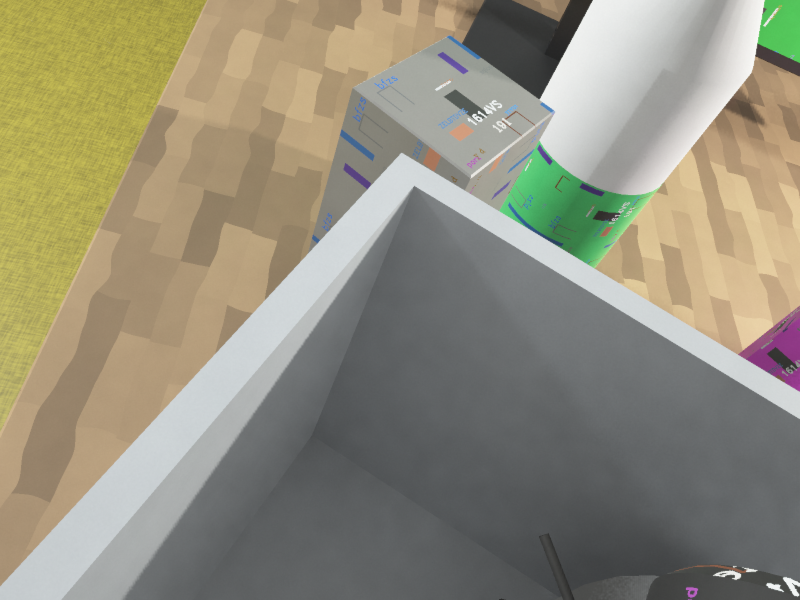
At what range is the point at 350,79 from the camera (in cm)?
63.9

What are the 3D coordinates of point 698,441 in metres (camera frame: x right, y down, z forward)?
(0.116, 0.055, 0.271)

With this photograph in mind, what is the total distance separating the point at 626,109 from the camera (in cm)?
35.3

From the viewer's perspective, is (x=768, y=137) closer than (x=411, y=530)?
No

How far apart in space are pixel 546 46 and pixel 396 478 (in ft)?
1.738

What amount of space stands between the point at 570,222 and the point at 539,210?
0.020 m

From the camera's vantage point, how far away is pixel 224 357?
194mm

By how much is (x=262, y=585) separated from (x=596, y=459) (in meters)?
0.187

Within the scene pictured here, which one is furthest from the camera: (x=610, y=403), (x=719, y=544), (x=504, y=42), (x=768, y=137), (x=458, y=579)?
(x=768, y=137)

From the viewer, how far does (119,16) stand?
159.5 cm

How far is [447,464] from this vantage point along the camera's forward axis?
37.1 cm

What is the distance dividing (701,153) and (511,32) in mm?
236

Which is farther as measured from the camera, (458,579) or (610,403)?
(458,579)

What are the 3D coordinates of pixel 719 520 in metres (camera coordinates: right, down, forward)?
(0.135, 0.093, 0.296)

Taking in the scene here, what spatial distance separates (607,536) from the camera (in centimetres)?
34.3

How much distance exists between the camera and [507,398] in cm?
31.0

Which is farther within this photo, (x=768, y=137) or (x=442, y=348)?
(x=768, y=137)

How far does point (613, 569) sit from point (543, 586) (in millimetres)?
62

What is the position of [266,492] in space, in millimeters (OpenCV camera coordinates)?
(-72, 104, 379)

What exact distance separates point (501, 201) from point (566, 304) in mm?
125

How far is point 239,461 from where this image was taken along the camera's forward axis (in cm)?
25.1

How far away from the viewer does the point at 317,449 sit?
16.52 inches

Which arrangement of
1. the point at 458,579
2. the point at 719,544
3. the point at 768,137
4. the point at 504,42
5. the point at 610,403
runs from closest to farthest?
1. the point at 610,403
2. the point at 719,544
3. the point at 458,579
4. the point at 504,42
5. the point at 768,137
